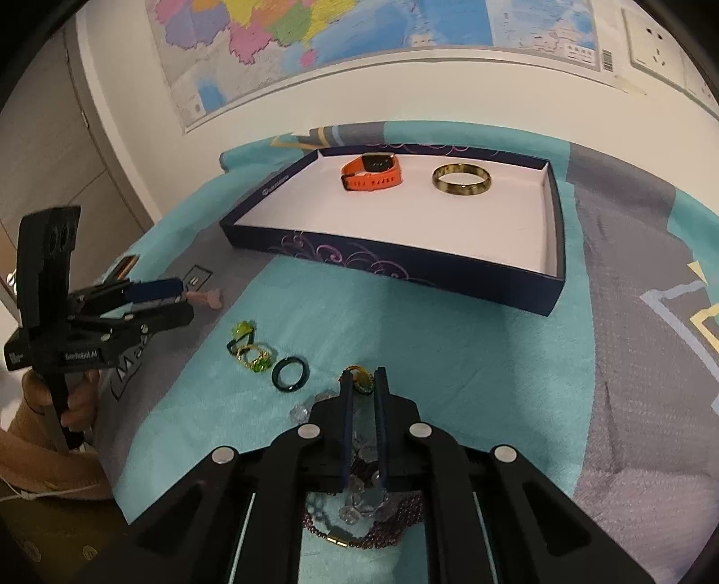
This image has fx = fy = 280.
What depth would a depth sensor at the camera report for the spot at pixel (456, 220) in centimetres? Roughly is fine. Write numbers in words.
twenty-one centimetres
Tell me how far into the scene the spot at pixel (257, 318) sits, measured from the camera. [centimetres] Roughly is fine. Write numbers in words.
nineteen centimetres
The spot at pixel (444, 264) to the spot at pixel (497, 365), how far in centimetres? Roughly is fine. Write numbers in words.
six centimetres
Work out how far the spot at pixel (444, 264) is from the camera's viewpoint. [centimetres] Roughly is fine. Write numbers in words.
fifteen centimetres
Out of the spot at pixel (424, 183) and the spot at pixel (141, 386), which is closer in?
the spot at pixel (141, 386)
Is the spot at pixel (447, 265) located more distant from the camera compared to the spot at pixel (497, 365)?
yes
Calculate the distance from the spot at pixel (456, 220) to the spot at pixel (424, 183). [centimetres] Roughly is fine. Write numbers in words.
seven centimetres
Give an estimate of the distance between the spot at pixel (141, 386) and the spot at pixel (257, 318). [centimetres] Roughly is fine. Write numbers in words.
thirteen centimetres
